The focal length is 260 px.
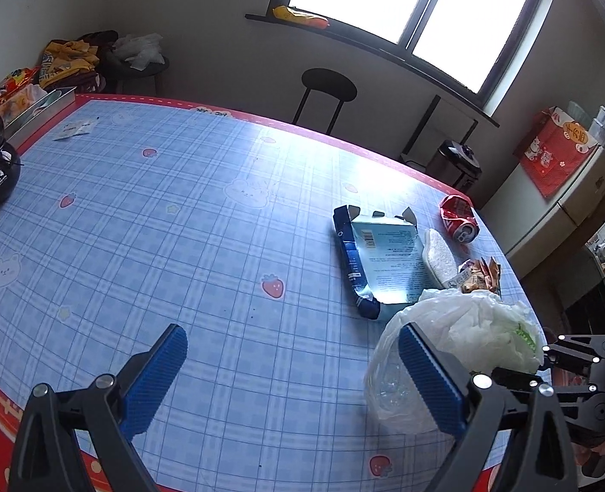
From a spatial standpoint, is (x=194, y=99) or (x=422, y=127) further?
(x=422, y=127)

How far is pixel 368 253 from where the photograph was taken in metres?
0.337

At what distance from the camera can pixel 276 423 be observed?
0.648ft

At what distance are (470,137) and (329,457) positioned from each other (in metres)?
1.776

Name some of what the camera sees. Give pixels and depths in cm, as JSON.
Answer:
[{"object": "counter", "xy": [191, 219], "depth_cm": 30.7}]

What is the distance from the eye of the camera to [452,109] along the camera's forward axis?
46.83 inches

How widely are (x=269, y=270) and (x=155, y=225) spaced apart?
0.151 m

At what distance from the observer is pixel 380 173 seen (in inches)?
20.64

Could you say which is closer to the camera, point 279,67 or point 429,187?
point 429,187

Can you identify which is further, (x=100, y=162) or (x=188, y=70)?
(x=188, y=70)

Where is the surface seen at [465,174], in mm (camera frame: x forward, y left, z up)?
(1092, -803, 358)

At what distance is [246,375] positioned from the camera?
218 mm

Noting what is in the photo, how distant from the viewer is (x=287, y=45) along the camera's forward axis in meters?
0.938

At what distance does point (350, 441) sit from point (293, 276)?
0.633 feet

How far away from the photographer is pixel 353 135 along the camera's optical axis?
53.32 inches

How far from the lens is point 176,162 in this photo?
364 millimetres

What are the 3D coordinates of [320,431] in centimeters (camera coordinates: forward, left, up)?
(20.2, -1.8, -17.2)

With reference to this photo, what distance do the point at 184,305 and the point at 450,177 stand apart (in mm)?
1321
